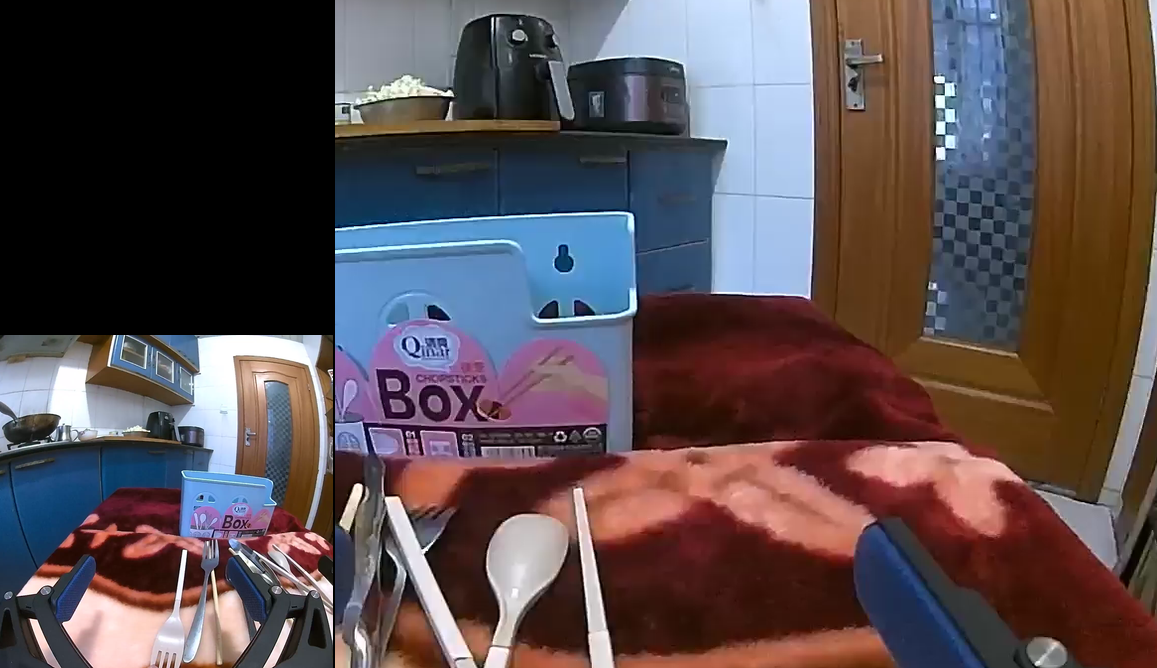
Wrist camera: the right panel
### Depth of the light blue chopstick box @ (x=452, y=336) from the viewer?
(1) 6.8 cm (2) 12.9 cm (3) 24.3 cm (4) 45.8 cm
3

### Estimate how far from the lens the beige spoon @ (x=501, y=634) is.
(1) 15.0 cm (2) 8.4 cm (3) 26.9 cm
1

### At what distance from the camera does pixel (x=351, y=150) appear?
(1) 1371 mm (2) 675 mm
2

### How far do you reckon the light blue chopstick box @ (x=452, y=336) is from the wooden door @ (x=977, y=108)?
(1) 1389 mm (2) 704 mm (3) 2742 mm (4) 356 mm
1

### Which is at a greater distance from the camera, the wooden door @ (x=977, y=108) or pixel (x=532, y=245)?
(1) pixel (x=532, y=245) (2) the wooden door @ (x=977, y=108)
2

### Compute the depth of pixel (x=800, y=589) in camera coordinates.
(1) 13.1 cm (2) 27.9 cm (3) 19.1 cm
3

